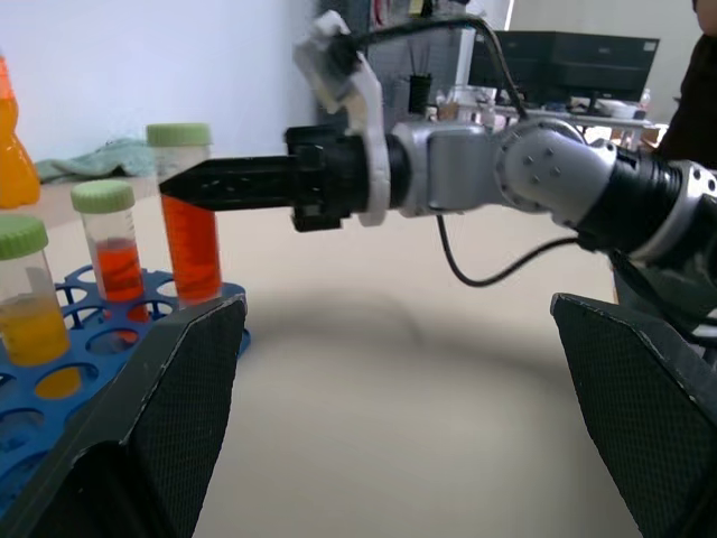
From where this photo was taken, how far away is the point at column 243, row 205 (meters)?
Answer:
0.258
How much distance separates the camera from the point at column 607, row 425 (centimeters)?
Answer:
7.9
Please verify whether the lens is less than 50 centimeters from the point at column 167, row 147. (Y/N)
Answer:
Y
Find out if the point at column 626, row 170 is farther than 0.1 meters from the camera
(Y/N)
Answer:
Y
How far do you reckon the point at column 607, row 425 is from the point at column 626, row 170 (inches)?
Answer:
8.5
